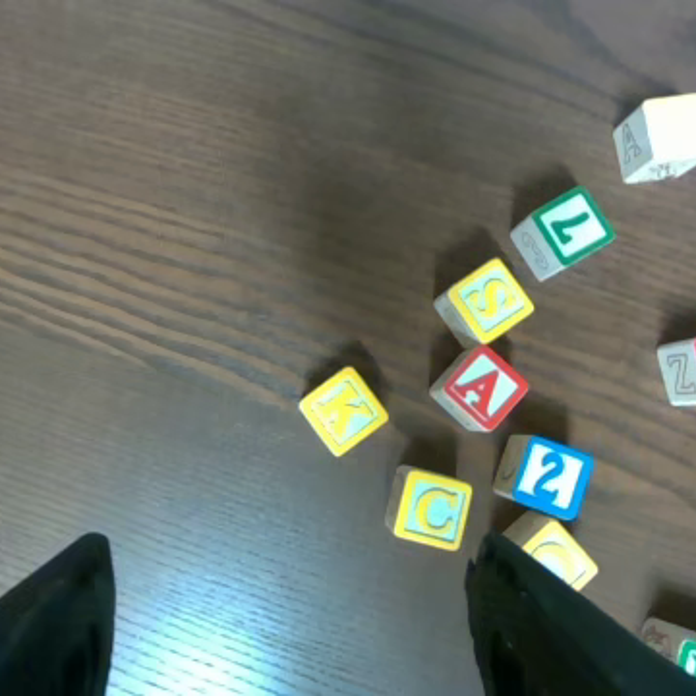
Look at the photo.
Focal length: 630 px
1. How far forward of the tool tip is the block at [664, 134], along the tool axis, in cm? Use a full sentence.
Along the tool axis, the block at [664, 134] sits beyond the tool tip by 23.7 centimetres.
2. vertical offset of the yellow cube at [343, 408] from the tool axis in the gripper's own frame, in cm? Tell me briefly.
Shift 7.5 centimetres down.
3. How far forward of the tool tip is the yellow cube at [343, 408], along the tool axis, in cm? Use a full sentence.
Along the tool axis, the yellow cube at [343, 408] sits beyond the tool tip by 17.0 centimetres.
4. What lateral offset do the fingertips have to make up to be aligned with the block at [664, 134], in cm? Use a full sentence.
Lining my fingers up with the block at [664, 134] takes a sideways move of 17.9 centimetres to the right.
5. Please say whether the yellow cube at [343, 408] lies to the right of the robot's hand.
yes
